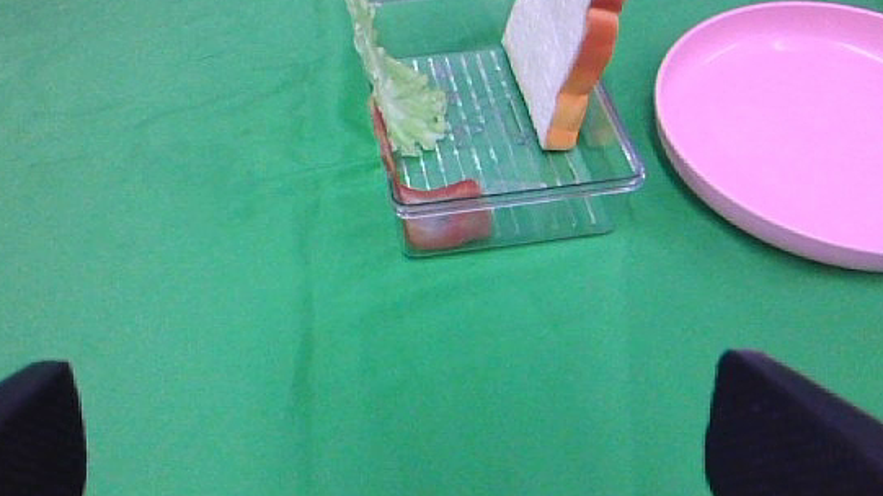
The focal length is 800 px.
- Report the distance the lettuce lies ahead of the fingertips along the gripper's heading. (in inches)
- Counting only the direction the gripper points, the lettuce is ahead of the jaw tips by 15.6 in.
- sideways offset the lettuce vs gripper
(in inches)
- The side offset from the fingertips to the lettuce works out to 0.7 in right.
